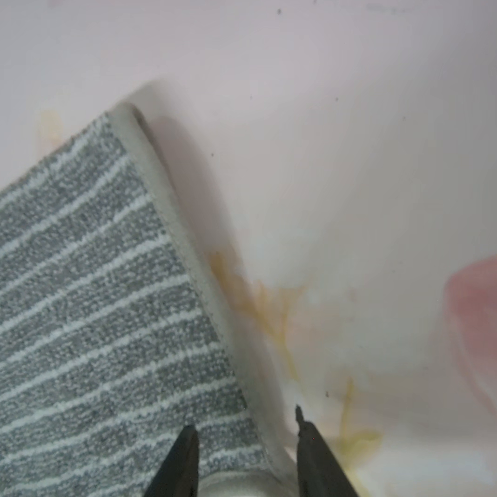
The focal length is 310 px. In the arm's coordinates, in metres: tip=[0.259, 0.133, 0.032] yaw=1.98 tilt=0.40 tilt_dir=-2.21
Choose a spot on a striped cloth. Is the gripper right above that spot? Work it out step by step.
Striped cloth: at (9, 381)
Spot straight below the gripper: (257, 409)
Gap right in the image: about -0.105 m
Gap up in the image: about 0.002 m
Image right, in the arm's axes = (cos(yaw), sin(yaw)) = (cos(1.98), sin(1.98)) = (-0.398, 0.917)
Image up, in the arm's axes = (-sin(yaw), cos(yaw)) = (-0.917, -0.398)
Move = gap right * image right + gap up * image up = -0.105 * (-0.398, 0.917) + 0.002 * (-0.917, -0.398) = (0.040, -0.097) m
Target = tip + move = (0.259, 0.133) + (0.040, -0.097) = (0.299, 0.036) m
Distance to move = sqrt(0.040^2 + (-0.097)^2) = 0.105 m
Lined up (within 0.02 m)? 0.105 >= 0.02, so no
